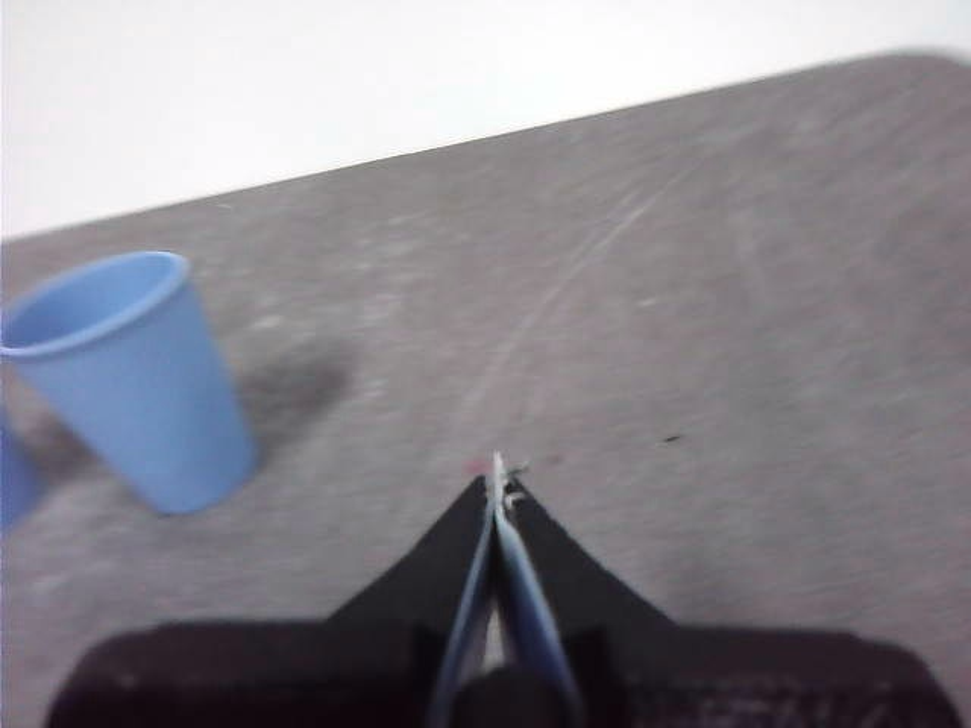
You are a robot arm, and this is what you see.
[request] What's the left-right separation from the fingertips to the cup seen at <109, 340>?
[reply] Left by 15.2 centimeters
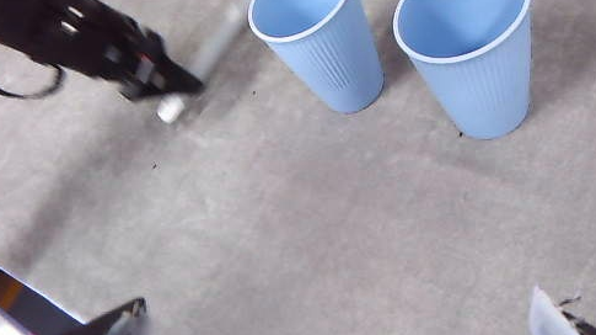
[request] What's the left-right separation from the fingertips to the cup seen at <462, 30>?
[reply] Right by 8.2 centimeters
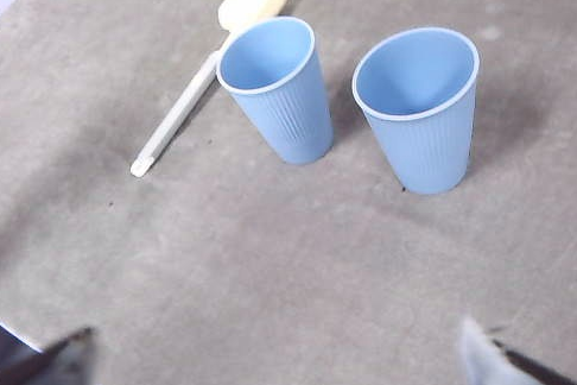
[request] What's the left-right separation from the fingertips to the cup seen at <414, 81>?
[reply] Right by 9.8 centimeters
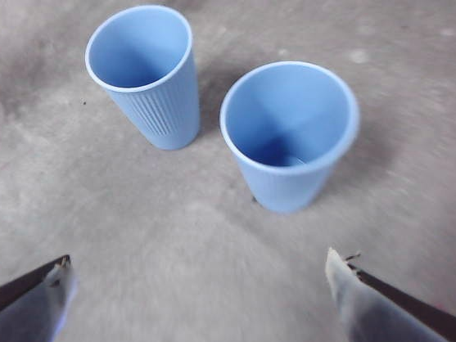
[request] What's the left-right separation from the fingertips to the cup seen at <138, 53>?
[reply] Left by 5.6 centimeters
